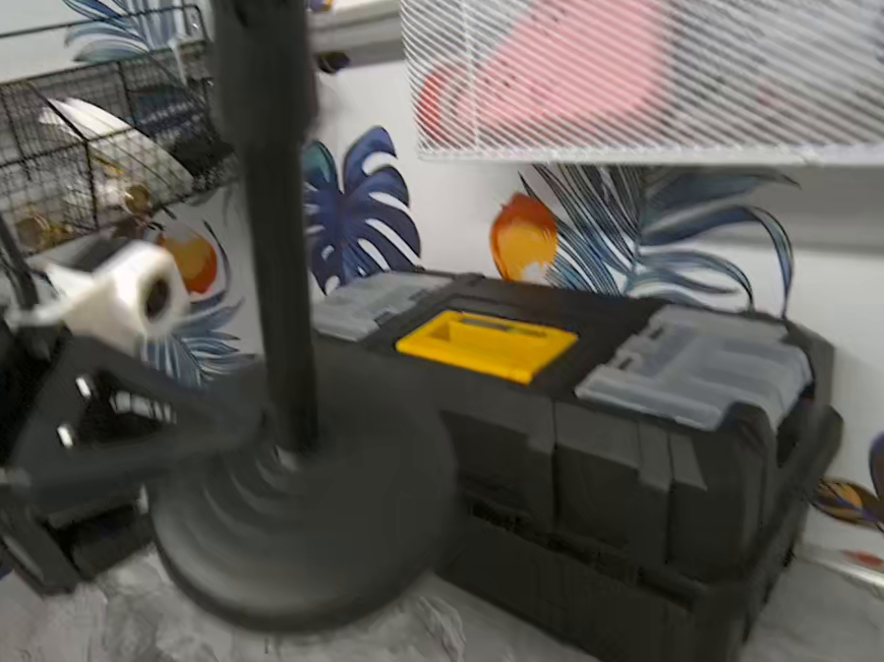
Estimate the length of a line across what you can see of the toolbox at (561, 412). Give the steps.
Physical span ≈ 23.7 cm
Edge pixels: (471, 591), (621, 297)
Span in the image = √((621 − 471)² + (591 − 297)²) = 330 px
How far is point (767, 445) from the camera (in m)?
0.37
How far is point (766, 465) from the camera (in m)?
0.37
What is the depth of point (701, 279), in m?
0.53
